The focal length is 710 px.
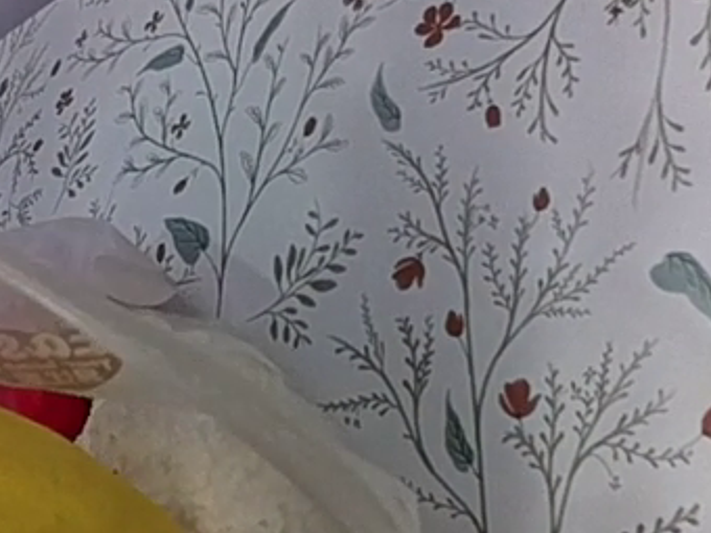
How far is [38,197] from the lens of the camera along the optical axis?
1.250ft

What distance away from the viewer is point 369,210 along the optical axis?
0.819 ft

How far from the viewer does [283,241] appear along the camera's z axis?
0.875 ft

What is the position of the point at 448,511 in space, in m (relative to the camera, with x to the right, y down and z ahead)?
(0.028, 0.072, 0.201)

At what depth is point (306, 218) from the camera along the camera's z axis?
0.264 m

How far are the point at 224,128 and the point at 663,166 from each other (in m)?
0.186

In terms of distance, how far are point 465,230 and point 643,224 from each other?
5.7 cm

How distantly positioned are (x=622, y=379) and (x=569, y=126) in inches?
3.21

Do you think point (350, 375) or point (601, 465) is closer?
point (601, 465)

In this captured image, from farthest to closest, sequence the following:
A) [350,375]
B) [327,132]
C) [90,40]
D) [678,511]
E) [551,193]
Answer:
[90,40] > [327,132] > [350,375] > [551,193] > [678,511]

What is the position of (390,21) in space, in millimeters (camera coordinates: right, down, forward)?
(14, -97, 271)

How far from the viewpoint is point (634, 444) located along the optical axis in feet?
0.583

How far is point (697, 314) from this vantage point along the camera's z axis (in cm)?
17.9

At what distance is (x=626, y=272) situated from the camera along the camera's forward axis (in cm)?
19.3

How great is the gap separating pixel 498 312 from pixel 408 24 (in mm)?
123

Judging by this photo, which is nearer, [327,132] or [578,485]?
[578,485]

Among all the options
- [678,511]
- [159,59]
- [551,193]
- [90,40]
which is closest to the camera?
[678,511]

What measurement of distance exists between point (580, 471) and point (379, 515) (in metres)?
0.060

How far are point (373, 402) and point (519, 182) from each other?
84 mm

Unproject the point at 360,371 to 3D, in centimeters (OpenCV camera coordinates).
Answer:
(0.2, 3.4, 23.2)

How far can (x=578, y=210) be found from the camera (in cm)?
20.7

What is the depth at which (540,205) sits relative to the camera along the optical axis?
0.704 feet

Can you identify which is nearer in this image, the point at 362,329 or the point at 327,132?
the point at 362,329
